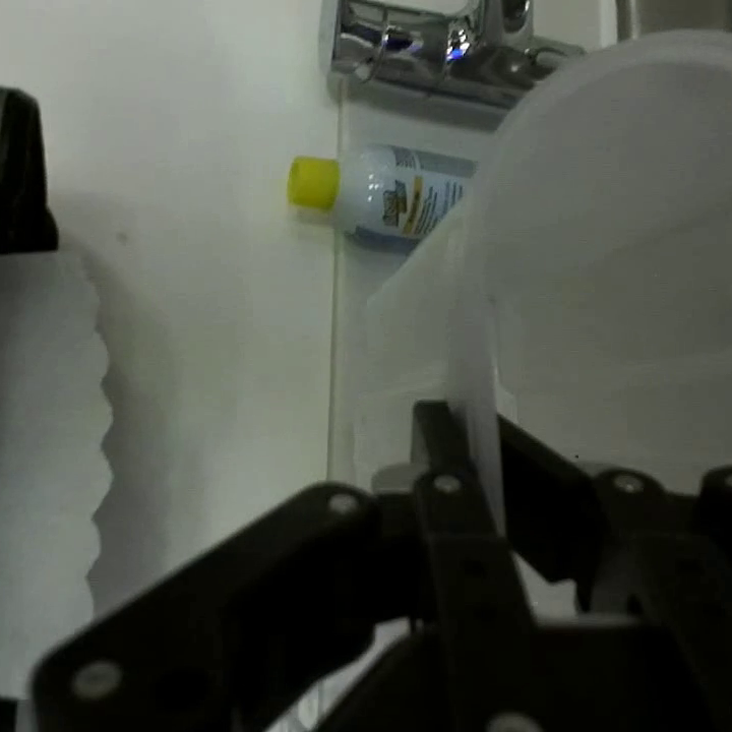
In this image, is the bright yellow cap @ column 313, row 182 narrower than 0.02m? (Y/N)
N
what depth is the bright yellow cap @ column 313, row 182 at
0.483m
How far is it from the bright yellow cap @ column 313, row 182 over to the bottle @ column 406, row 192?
0.060m
